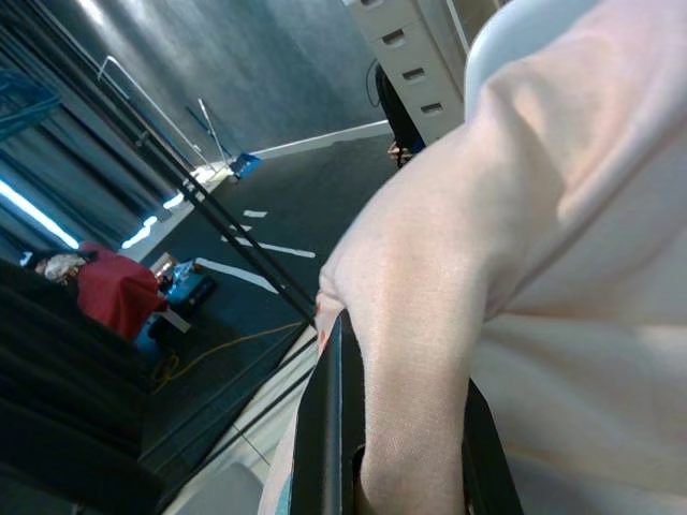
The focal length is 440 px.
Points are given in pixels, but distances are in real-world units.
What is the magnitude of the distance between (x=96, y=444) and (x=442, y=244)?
104.7 centimetres

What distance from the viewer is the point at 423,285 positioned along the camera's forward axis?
0.232 ft

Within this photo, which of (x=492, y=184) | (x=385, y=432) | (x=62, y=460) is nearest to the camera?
(x=385, y=432)

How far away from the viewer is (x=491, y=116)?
4.15 inches

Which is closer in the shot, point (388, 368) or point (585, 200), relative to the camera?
point (388, 368)

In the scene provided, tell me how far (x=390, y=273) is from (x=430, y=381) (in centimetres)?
1.9

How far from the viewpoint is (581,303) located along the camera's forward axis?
10.6 centimetres

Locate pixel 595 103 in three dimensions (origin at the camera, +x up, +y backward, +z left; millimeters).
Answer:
(37, -108, -63)

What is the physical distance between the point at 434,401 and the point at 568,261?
61mm

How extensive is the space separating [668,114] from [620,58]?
2.3 cm

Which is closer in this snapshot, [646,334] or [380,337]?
[380,337]

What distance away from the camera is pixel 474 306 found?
0.07 metres

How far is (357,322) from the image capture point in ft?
0.24

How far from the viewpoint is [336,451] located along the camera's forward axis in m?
0.06

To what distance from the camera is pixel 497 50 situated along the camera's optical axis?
0.41 m

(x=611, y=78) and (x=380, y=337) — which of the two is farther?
(x=611, y=78)

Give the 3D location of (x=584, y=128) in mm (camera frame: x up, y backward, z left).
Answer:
(30, -106, -59)

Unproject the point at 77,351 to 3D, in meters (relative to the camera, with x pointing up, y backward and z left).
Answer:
(-0.225, -0.984, 0.602)

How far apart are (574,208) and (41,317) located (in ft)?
3.68

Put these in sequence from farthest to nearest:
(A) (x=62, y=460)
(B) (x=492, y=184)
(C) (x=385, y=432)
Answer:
(A) (x=62, y=460)
(B) (x=492, y=184)
(C) (x=385, y=432)

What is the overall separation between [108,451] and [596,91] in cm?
106.9

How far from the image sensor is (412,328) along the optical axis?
6.7 centimetres

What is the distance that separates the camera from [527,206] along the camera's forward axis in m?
0.10
